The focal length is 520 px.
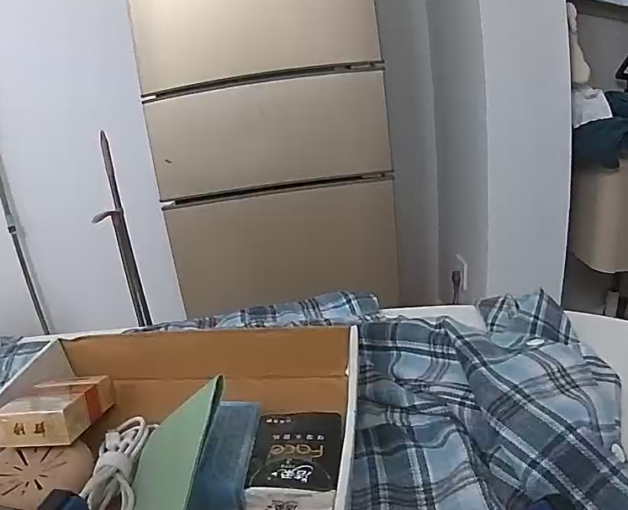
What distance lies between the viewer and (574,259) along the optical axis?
166.6cm

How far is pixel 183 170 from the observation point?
3.682ft

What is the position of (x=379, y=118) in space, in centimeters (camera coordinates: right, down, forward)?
(14.2, -30.2, 110.5)

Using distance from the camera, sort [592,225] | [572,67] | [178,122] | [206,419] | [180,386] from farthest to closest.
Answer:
[592,225], [572,67], [178,122], [180,386], [206,419]

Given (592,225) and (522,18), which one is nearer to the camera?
(522,18)

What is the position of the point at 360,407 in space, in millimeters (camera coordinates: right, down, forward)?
(31, 99, 328)

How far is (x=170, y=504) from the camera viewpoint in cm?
20.4

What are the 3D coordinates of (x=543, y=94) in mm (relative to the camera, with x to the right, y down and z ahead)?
(567, -422, 1168)

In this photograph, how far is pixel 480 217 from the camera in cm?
132.8

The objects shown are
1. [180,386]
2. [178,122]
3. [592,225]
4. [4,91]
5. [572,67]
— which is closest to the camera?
[180,386]

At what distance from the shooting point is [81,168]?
1587 mm

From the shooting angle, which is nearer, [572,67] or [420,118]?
[572,67]

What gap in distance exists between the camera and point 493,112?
1.18m

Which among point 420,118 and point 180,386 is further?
point 420,118

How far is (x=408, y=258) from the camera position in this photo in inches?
70.15

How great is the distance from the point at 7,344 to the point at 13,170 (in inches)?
54.48

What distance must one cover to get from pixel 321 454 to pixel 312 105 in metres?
0.94

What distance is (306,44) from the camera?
1.04 meters

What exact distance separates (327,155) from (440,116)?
60.2cm

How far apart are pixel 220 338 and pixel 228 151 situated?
32.00 inches

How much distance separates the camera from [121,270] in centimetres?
170.8

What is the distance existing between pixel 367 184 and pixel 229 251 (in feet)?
1.14

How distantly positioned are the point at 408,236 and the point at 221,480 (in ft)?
5.16
